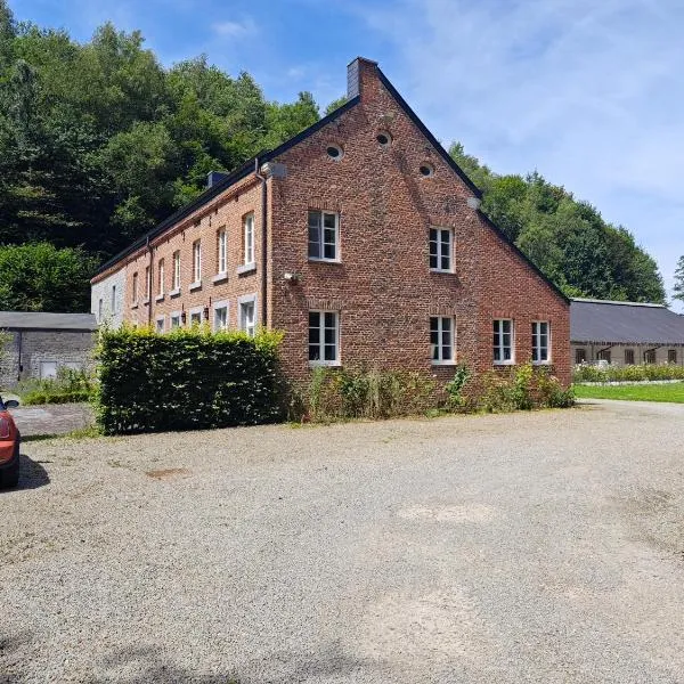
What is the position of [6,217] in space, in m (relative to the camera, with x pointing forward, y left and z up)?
(41.66, 22.66, 8.43)

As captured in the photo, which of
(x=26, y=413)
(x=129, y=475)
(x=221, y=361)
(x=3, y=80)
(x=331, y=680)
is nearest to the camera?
(x=331, y=680)

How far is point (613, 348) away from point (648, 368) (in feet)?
16.9

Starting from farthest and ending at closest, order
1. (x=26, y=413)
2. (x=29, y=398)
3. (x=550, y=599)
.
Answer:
(x=29, y=398) → (x=26, y=413) → (x=550, y=599)

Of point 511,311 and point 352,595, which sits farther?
point 511,311

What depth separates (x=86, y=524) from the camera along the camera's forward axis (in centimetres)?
608

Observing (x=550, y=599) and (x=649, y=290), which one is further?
(x=649, y=290)

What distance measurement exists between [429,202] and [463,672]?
16622mm

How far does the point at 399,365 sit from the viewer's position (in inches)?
690

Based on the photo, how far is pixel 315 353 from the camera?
16.3 metres

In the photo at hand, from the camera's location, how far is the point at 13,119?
1654 inches

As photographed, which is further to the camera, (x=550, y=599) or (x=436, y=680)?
(x=550, y=599)

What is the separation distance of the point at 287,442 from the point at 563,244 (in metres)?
59.3

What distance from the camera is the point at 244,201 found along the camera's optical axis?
1738cm

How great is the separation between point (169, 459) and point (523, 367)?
13.0 m

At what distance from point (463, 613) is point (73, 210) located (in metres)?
45.5

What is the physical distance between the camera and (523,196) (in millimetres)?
71875

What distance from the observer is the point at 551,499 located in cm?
720

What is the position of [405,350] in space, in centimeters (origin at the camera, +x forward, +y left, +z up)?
(1767, -181, -24)

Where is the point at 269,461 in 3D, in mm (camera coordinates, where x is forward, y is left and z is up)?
(9766, 1146, -1885)

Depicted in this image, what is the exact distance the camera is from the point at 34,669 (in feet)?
10.8

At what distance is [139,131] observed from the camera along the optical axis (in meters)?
43.9

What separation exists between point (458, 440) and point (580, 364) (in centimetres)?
2990
